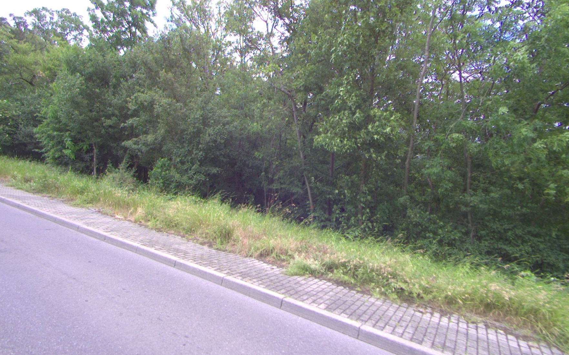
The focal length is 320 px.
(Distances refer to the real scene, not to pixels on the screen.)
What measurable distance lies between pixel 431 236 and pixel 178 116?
11.2 meters

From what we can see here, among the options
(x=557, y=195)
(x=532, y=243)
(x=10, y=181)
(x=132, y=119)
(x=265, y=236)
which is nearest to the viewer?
(x=265, y=236)

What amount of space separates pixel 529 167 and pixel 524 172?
1674 millimetres

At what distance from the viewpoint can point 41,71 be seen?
76.5ft

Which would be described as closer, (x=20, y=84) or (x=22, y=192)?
(x=22, y=192)

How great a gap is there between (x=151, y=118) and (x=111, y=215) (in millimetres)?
8438

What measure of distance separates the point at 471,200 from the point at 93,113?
18.0 m

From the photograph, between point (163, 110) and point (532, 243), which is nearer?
point (532, 243)

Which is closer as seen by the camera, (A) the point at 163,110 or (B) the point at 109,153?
(A) the point at 163,110

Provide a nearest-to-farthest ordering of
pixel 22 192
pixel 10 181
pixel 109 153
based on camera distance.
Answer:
pixel 22 192
pixel 10 181
pixel 109 153

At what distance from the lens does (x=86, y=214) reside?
7.94 m

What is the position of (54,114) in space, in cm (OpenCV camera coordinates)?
(-1332, -348, 1833)

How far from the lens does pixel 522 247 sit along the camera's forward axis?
8.40 m

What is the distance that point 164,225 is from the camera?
7.40m

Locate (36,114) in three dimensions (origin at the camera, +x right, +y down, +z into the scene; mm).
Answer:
(-17328, -4206, 22140)

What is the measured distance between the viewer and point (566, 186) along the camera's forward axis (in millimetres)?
7594

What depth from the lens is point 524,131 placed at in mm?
6718

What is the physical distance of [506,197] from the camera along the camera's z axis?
8270 millimetres

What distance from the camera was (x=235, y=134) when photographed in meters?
15.7

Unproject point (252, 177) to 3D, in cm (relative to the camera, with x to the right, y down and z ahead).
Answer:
(-176, -2, 1751)

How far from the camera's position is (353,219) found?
37.2 ft

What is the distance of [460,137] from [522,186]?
71.2 inches

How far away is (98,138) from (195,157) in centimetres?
697
